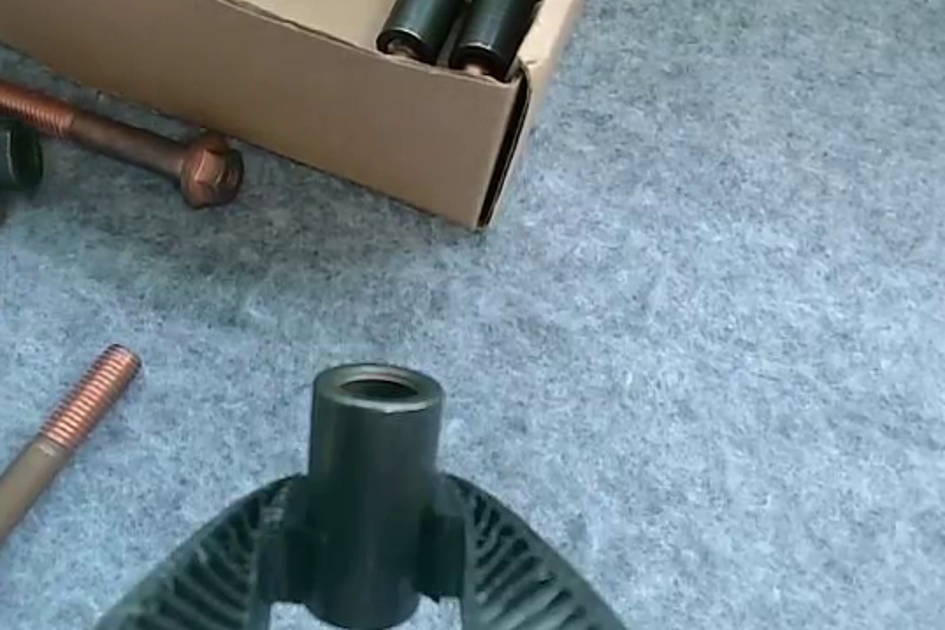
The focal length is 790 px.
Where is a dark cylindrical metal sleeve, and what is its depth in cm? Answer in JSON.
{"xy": [378, 413], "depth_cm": 10.8}
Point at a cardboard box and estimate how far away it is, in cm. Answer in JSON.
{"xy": [241, 32], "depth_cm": 17.6}
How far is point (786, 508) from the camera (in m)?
0.205
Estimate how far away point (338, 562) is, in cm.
11.4
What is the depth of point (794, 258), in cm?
23.2
